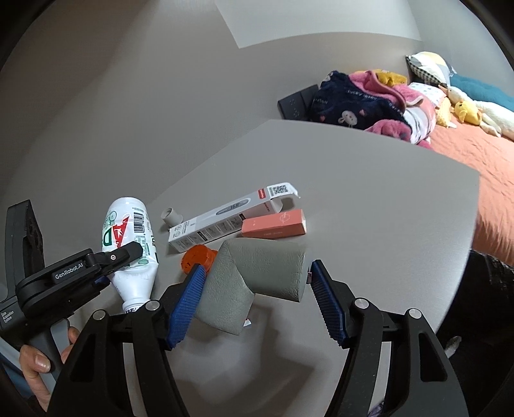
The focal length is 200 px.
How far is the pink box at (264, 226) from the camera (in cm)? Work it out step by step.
Physical size ≈ 6.7 cm
Opposite edges: (241, 230), (305, 221)
Size in pixels = √((305 - 241)² + (230 - 221)²) = 65 px
Depth = focal length · physical size / size in pixels = 200 · 6.7 / 65 = 20.6 cm
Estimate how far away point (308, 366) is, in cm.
11.0
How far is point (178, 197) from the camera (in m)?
0.368
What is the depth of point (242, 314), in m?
0.100
